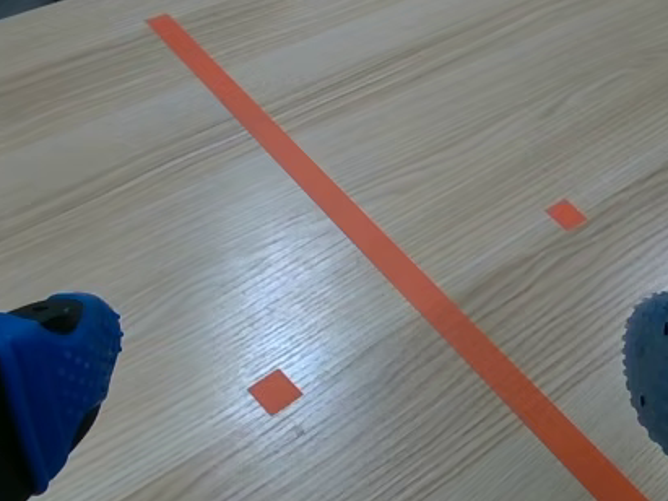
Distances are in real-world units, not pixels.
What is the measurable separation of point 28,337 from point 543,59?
46.8 centimetres

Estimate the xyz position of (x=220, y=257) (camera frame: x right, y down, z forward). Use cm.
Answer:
(-6.4, 0.4, 36.2)

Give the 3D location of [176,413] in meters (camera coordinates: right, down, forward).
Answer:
(-0.077, 0.080, 0.305)

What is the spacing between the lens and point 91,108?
0.431 meters

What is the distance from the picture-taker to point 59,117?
42.4 centimetres

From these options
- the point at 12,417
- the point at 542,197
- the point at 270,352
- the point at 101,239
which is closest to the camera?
the point at 12,417

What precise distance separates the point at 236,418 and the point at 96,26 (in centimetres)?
33.3

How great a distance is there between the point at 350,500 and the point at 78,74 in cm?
34.5

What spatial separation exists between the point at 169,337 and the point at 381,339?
110mm

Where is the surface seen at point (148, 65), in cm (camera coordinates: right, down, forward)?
(-13.2, -13.1, 46.0)

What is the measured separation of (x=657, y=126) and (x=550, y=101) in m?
0.073

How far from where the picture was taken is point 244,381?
1.039 ft

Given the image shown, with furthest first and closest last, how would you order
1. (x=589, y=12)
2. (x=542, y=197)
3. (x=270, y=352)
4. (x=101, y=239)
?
(x=589, y=12) → (x=542, y=197) → (x=101, y=239) → (x=270, y=352)

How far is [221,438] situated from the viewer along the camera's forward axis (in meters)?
0.298

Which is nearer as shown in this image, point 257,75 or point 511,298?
point 511,298

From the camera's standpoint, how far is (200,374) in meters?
0.318

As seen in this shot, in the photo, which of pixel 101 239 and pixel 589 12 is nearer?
pixel 101 239

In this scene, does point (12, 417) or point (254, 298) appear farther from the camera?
point (254, 298)

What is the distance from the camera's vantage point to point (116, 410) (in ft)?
0.997

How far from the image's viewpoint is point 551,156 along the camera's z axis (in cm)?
42.2

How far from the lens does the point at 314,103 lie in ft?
1.454

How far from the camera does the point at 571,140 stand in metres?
0.431

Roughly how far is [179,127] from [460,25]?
233mm
